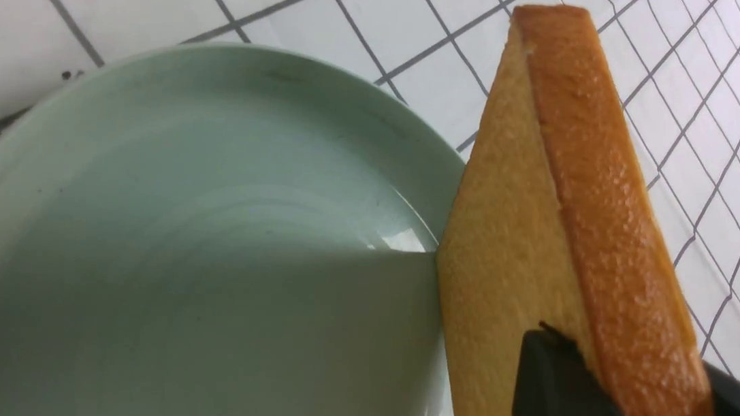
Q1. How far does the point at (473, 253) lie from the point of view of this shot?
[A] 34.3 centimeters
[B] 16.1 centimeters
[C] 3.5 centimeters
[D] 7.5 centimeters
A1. B

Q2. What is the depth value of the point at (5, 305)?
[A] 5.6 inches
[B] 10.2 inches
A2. A

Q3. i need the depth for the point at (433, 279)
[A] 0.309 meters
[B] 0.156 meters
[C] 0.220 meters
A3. C

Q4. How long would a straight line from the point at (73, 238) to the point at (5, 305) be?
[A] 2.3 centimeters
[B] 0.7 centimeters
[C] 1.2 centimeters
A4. A

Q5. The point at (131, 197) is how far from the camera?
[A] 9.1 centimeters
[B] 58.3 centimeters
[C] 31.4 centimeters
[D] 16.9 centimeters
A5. D

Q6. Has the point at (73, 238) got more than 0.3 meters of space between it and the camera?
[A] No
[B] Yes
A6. A

